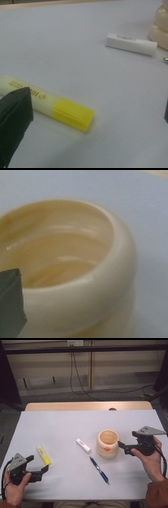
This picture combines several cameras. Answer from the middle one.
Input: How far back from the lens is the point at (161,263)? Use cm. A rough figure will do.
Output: about 26cm
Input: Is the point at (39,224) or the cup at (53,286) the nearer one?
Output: the cup at (53,286)
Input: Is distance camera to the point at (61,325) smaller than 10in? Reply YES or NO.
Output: YES
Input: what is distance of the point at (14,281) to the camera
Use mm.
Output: about 85mm
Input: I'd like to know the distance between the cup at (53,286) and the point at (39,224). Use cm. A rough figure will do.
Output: about 8cm
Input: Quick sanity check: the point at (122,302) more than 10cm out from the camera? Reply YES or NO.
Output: YES
